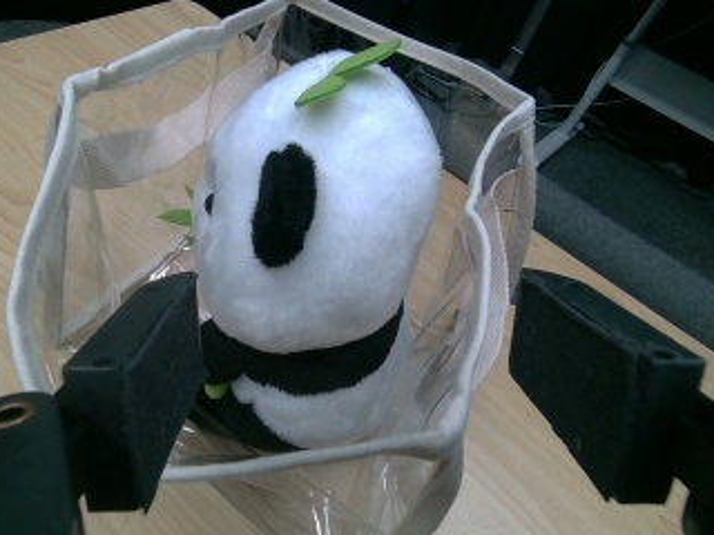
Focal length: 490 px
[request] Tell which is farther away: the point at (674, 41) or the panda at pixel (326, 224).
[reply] the point at (674, 41)
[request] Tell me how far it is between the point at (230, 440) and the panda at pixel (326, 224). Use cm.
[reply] 17.6 centimeters
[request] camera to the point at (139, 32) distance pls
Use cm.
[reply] 54.8 centimeters
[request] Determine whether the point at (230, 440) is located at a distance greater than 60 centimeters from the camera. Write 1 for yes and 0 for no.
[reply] 0
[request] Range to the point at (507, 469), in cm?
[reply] 34.3 centimeters
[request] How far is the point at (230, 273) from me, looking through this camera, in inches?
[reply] 7.0 inches
